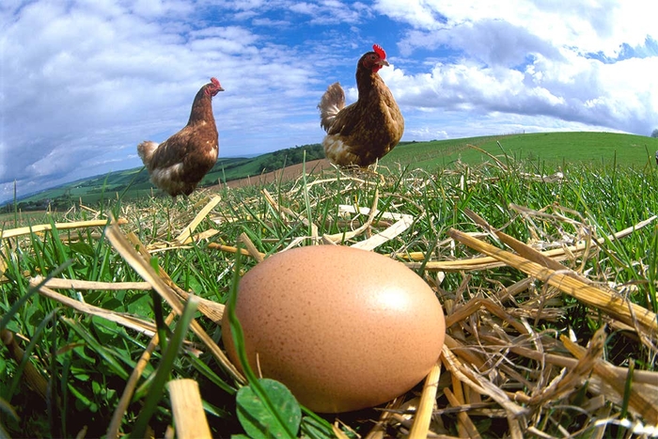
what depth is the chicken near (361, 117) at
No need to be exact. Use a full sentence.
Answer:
The distance between the camera and the chicken near (361, 117) comes out to 200 centimeters.
